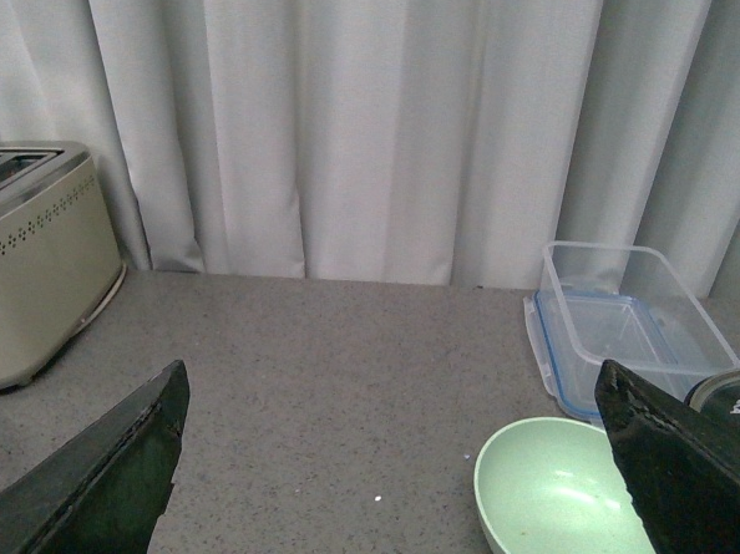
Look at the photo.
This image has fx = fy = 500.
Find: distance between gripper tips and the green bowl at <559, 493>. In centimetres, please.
35.6 centimetres from the fingertips.
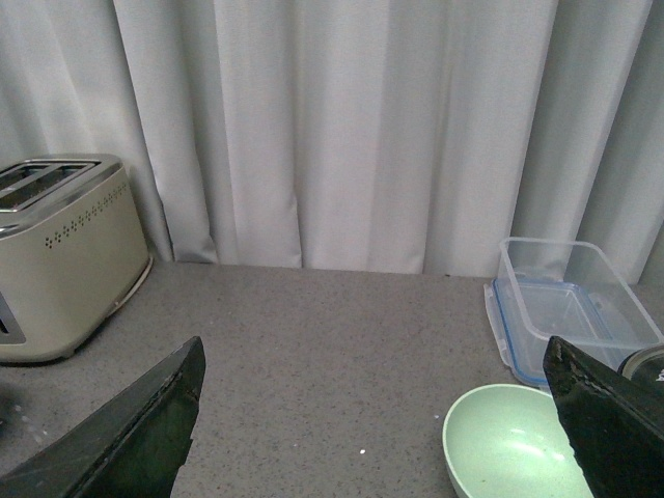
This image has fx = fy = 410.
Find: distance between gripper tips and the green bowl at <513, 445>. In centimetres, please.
35.7 centimetres from the fingertips.
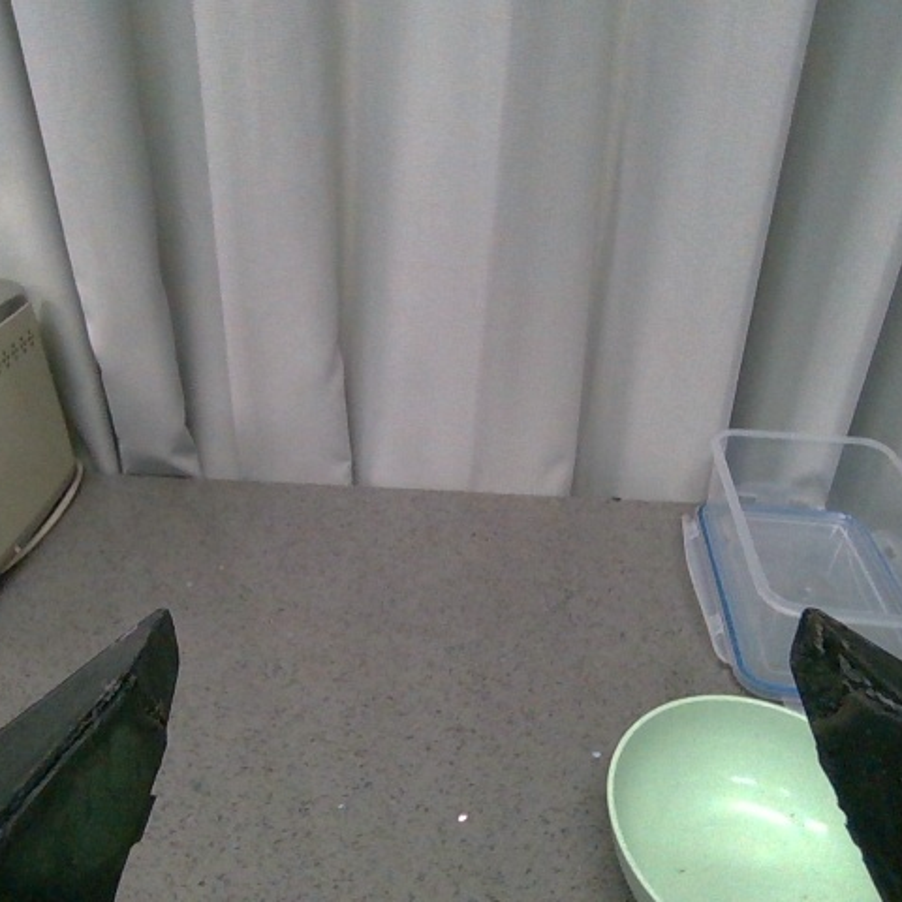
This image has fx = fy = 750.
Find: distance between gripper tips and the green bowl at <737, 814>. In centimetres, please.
35.6 centimetres from the fingertips.
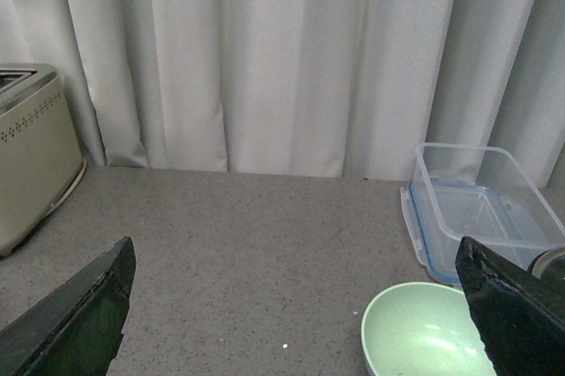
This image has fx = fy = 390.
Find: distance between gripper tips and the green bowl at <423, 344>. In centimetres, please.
35.3 centimetres from the fingertips.
